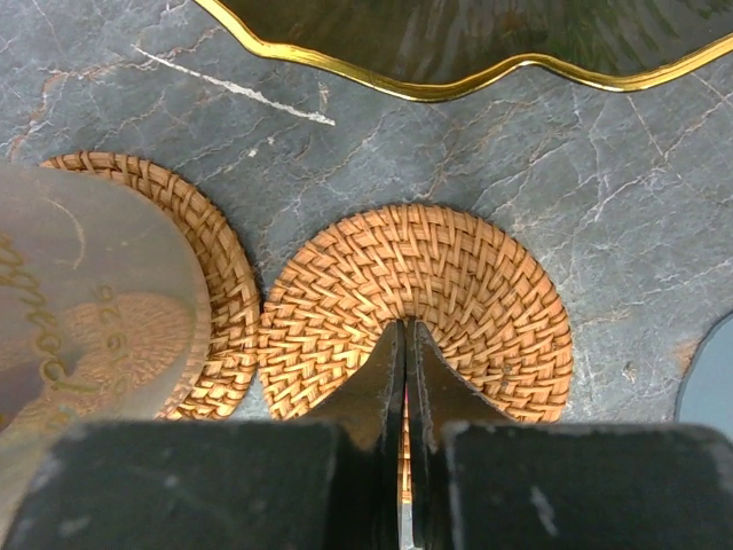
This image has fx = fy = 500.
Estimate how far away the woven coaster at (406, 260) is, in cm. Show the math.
Actual size ≈ 9.5 cm
Edge pixels: (265, 311), (566, 314)
Apparent size = sqrt((566 - 265)^2 + (314 - 311)^2) = 301 px
Distance = focal length * actual size / apparent size = 500 * 9.5 / 301 = 15.8 cm
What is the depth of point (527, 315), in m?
0.151
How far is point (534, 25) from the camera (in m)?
0.136
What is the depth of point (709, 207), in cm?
14.7
